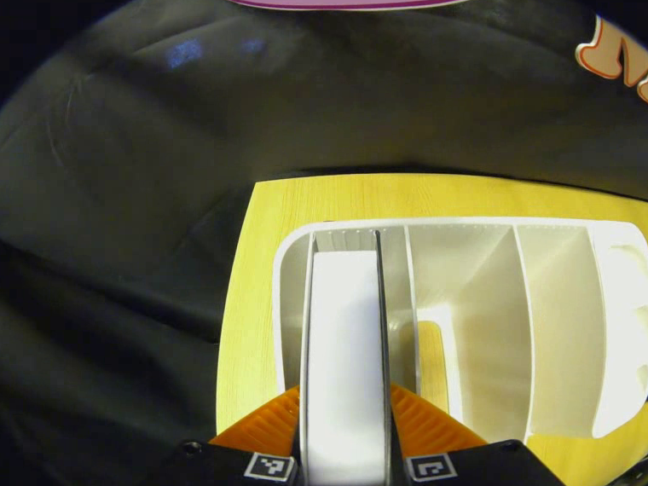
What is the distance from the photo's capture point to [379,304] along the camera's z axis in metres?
0.111

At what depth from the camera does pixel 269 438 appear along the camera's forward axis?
0.074 meters

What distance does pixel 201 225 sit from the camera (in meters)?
0.434

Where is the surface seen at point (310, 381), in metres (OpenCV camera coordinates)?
(-0.006, 0.060, 0.093)

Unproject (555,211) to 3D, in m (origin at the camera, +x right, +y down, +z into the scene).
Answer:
(0.436, -0.086, 0.382)

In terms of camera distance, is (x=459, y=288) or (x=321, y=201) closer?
(x=459, y=288)

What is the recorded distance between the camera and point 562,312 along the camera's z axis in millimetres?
185

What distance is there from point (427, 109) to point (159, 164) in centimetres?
35.6

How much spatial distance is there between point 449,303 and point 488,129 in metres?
0.277

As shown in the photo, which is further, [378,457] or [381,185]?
[381,185]

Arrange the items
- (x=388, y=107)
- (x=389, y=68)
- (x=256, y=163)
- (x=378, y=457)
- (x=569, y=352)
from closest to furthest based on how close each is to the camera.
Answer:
1. (x=378, y=457)
2. (x=569, y=352)
3. (x=389, y=68)
4. (x=388, y=107)
5. (x=256, y=163)

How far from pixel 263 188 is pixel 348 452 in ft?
1.497

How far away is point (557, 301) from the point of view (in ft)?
0.641

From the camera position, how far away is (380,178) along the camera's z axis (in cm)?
44.8

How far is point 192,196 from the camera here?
0.388m

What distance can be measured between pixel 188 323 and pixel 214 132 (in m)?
0.401

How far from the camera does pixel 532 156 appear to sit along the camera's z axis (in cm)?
32.8

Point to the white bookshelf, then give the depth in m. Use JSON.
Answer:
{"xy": [555, 328], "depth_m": 0.194}
